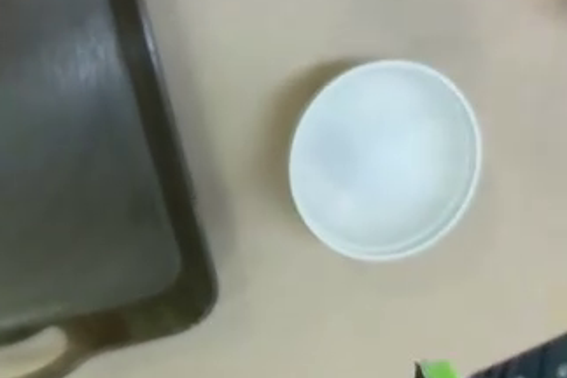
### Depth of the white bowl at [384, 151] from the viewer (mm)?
380

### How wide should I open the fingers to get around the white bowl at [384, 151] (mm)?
113

